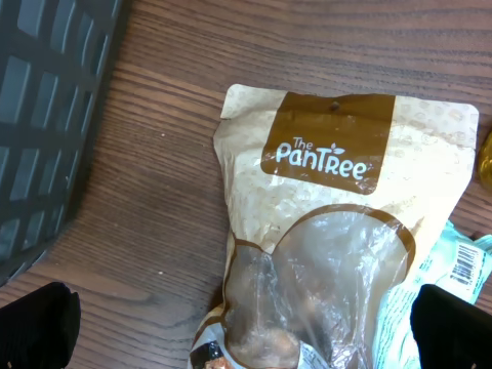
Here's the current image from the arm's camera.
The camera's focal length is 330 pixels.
1. Is the teal packet near <463, 261> to your left, gripper-wise?
no
2. Should you shift left or right to be lined up with the Pantree pouch near <344, 215>?
right
3. Forward distance along the gripper's axis, fingertips to the teal packet near <463, 261>? A rough figure will do.
about 10 cm
4. How far forward along the gripper's axis does the Pantree pouch near <344, 215> sit relative to the gripper's fingertips? A rough figure will do.
about 10 cm
